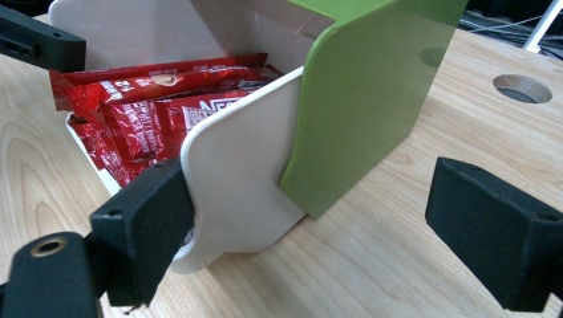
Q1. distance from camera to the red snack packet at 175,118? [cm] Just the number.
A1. 15

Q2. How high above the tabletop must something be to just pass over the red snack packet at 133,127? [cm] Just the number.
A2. 8

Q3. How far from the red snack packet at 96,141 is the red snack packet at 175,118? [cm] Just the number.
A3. 5

